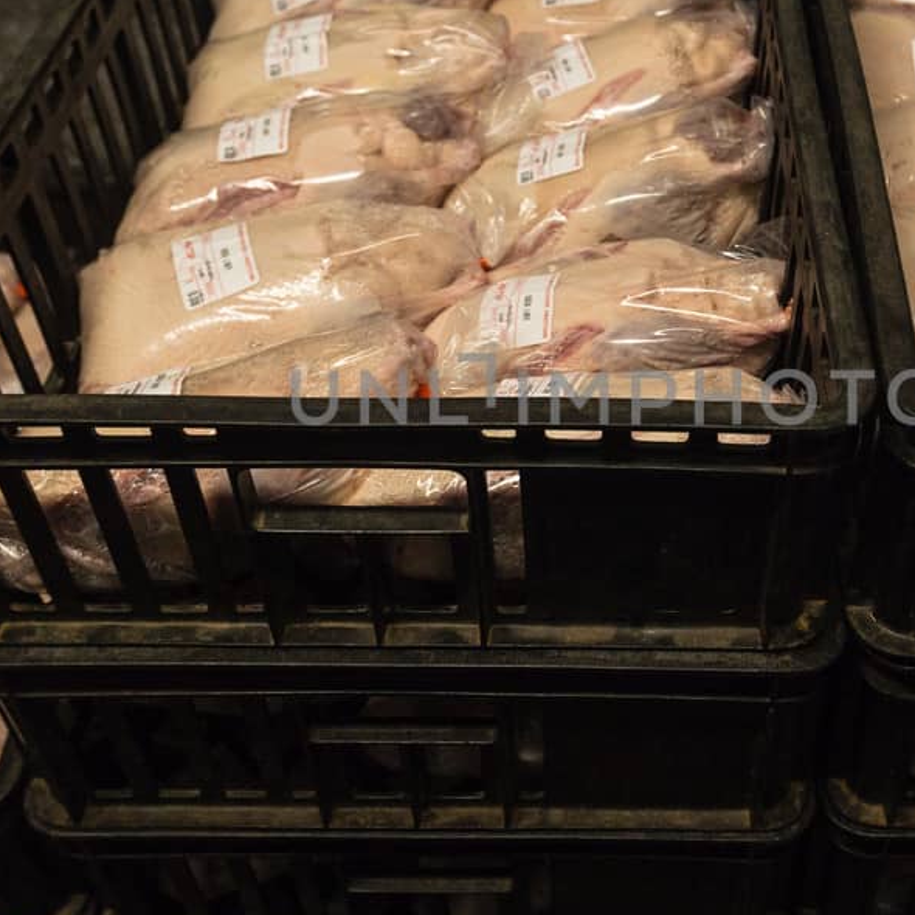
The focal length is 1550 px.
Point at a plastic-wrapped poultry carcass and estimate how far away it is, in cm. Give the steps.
Location: (265, 286)
Endpoints: (82, 324), (469, 241)
Size in pixels = √((469 − 82)² + (324 − 241)²) = 396 px
Real size ≈ 24.1 cm
Depth = focal length × real size / size in pixels = 1550 × 24.1 / 396 = 94.3 cm
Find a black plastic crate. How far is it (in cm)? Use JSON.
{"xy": [328, 571], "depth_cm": 86.9}
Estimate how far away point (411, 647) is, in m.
0.808
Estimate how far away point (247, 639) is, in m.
0.809
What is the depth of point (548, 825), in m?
0.910
